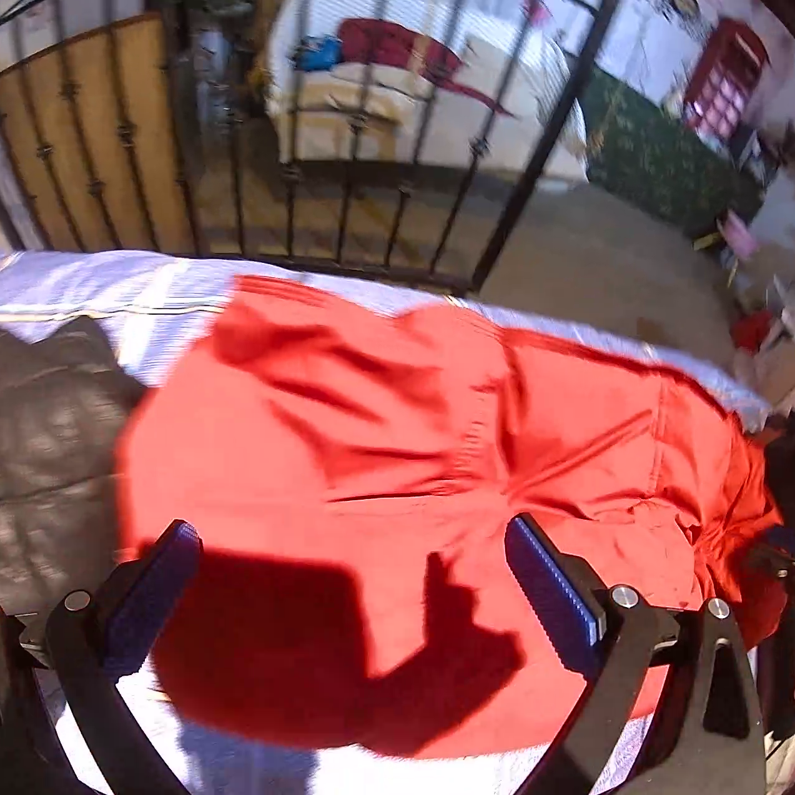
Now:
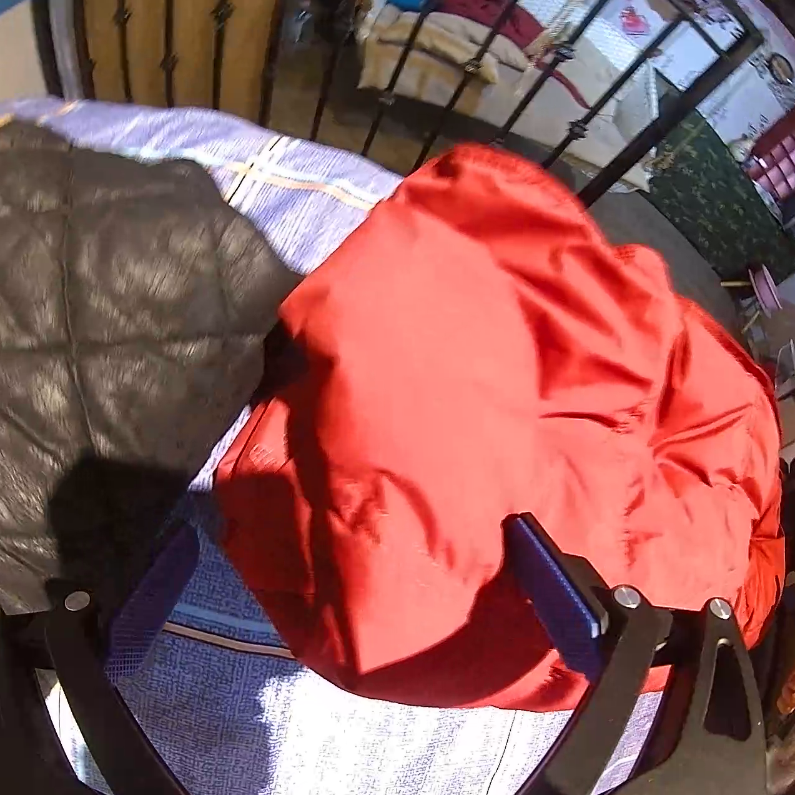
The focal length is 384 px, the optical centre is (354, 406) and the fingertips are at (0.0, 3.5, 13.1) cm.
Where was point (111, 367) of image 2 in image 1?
[33, 510]
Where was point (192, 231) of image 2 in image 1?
[68, 403]
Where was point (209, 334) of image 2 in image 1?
[90, 477]
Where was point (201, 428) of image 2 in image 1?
[98, 543]
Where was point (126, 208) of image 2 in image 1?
[27, 390]
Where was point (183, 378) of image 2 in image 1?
[80, 510]
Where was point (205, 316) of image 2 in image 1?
[83, 466]
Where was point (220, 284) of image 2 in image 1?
[90, 440]
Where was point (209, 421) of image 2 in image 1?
[102, 537]
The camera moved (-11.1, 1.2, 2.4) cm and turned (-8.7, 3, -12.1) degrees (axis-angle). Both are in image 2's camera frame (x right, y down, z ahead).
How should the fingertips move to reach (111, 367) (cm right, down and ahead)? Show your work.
Match in image 1: (33, 510)
Lens distortion: too large to triangulate
Depth ≈ 13.7 cm
Right of the camera ≈ -10.2 cm
Down from the camera ≈ -1.6 cm
From the fingertips = (right, down, depth) - fingertips = (-10.2, -1.6, 13.7) - (0.0, 3.5, 13.1) = (-10.2, -5.1, 0.6) cm
If I closed now, would that point be between the fingertips? no
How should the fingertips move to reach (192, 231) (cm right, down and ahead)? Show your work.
Match in image 1: (68, 403)
Lens distortion: too large to triangulate
Depth ≈ 15.6 cm
Right of the camera ≈ -7.7 cm
Down from the camera ≈ -8.3 cm
From the fingertips = (right, down, depth) - fingertips = (-7.7, -8.3, 15.6) - (0.0, 3.5, 13.1) = (-7.7, -11.8, 2.5) cm
If I closed now, would that point be between the fingertips? no
